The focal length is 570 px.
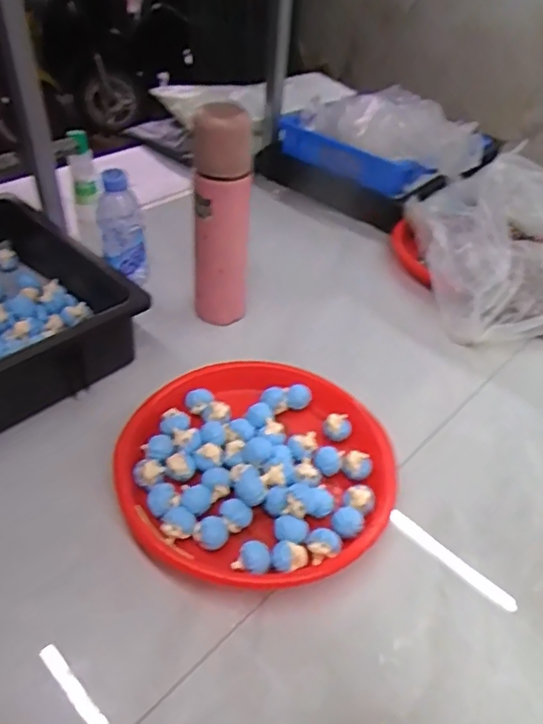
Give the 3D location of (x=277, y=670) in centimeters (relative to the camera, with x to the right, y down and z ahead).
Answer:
(0.4, 23.2, 42.6)

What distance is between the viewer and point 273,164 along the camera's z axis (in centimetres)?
101.4

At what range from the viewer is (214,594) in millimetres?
459

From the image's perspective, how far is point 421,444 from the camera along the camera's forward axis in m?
0.595

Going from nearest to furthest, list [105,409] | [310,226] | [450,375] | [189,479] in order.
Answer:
[189,479], [105,409], [450,375], [310,226]

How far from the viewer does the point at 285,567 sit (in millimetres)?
461

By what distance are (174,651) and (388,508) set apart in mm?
212

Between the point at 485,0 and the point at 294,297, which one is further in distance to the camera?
the point at 485,0

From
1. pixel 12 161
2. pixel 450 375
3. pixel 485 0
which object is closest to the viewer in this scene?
pixel 450 375

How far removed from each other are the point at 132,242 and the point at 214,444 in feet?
1.024

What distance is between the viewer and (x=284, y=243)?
2.715 ft

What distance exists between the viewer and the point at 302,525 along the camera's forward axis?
1.590 ft

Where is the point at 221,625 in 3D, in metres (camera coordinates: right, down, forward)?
(-0.039, 0.207, 0.444)

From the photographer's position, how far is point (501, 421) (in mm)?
623

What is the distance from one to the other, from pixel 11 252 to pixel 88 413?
0.949 feet

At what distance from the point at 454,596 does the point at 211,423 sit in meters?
0.267

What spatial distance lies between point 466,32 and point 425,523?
1930 millimetres

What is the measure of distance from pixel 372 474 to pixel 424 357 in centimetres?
21.9

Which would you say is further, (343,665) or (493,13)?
(493,13)

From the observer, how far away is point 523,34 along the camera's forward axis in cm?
184.8

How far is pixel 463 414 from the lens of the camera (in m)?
0.631

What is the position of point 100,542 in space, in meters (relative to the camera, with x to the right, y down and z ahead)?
(-0.144, 0.151, 0.475)

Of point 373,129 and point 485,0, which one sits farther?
point 485,0
